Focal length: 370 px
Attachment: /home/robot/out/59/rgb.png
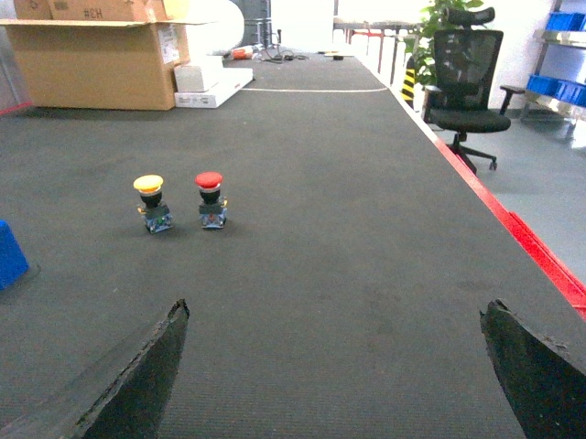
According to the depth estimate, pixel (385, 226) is 56.7cm from the camera.
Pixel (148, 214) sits 51.8cm from the camera.
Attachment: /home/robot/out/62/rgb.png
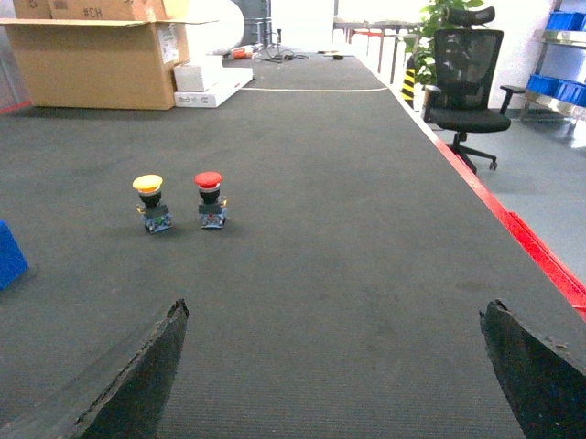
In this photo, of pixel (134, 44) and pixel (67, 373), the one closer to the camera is pixel (67, 373).
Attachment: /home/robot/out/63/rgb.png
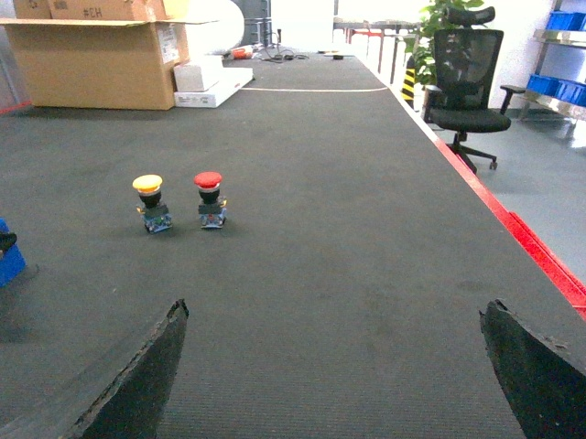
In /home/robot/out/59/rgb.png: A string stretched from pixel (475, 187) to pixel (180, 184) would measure 55.8cm.
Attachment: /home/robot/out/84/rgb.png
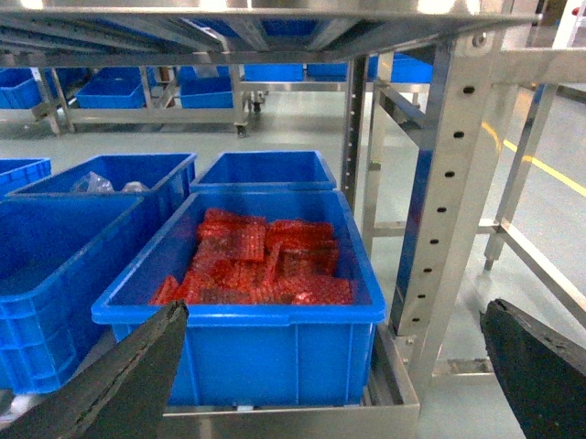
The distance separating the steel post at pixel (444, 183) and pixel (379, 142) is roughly 64.4cm.
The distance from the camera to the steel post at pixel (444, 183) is 44.9cm.
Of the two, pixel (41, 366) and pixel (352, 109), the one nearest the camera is pixel (41, 366).
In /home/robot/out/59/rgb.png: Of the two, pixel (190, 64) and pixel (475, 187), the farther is pixel (190, 64).
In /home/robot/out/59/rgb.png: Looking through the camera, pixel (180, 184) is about 68.8cm away.
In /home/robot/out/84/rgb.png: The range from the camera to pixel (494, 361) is 9.7cm.
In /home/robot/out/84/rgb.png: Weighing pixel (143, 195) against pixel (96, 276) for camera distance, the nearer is pixel (96, 276).
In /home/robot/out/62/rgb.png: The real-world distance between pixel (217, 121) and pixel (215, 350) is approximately 82.9cm.
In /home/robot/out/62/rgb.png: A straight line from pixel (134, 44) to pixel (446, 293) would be 109.0cm long.
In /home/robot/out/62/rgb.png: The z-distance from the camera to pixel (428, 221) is 58.3cm.
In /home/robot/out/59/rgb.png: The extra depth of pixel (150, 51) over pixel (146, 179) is 55.4cm.
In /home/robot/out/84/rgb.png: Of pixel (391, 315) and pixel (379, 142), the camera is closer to pixel (391, 315).
